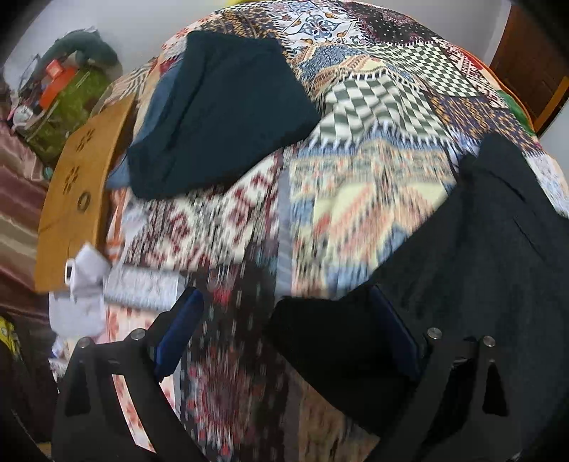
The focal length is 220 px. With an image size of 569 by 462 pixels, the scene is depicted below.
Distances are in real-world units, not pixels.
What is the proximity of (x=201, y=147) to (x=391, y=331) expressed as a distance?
10.15 inches

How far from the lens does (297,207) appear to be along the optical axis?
154 millimetres

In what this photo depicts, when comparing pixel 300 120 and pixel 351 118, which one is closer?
pixel 351 118

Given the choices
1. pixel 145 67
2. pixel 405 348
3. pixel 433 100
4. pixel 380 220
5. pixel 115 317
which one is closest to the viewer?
pixel 405 348

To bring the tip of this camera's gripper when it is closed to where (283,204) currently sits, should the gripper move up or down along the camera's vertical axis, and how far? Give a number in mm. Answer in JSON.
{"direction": "up", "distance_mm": 53}

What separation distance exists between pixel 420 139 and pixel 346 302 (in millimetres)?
178

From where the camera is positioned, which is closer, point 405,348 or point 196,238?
point 405,348

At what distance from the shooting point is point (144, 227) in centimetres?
23.5

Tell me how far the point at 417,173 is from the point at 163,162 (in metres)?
0.27

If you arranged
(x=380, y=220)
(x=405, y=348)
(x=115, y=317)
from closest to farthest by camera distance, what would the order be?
(x=405, y=348) < (x=380, y=220) < (x=115, y=317)

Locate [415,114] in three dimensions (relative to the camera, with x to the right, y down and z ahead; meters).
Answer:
(0.148, -0.132, 0.194)

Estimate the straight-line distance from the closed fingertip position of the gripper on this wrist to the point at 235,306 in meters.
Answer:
0.05

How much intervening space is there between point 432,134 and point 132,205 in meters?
0.38

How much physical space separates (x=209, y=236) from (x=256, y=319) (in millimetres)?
110

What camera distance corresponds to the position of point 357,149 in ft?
0.53

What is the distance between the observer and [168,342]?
0.07 m

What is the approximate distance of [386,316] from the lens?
0.279 feet

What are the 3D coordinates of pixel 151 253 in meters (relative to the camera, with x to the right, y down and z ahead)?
(-0.152, 0.027, 0.214)

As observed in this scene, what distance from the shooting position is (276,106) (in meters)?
0.25

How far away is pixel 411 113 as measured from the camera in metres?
0.19

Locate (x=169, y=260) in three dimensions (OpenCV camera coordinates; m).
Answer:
(-0.127, 0.034, 0.214)

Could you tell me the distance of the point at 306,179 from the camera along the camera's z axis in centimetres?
16.2

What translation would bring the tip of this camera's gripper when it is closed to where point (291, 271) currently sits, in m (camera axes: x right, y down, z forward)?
(0.004, -0.009, 0.003)

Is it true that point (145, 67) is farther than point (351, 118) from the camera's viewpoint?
Yes

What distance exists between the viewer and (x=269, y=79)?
281 mm

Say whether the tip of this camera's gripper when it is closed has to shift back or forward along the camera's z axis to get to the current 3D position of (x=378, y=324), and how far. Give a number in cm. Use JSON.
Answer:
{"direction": "back", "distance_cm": 4.0}

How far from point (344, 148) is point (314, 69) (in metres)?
0.21
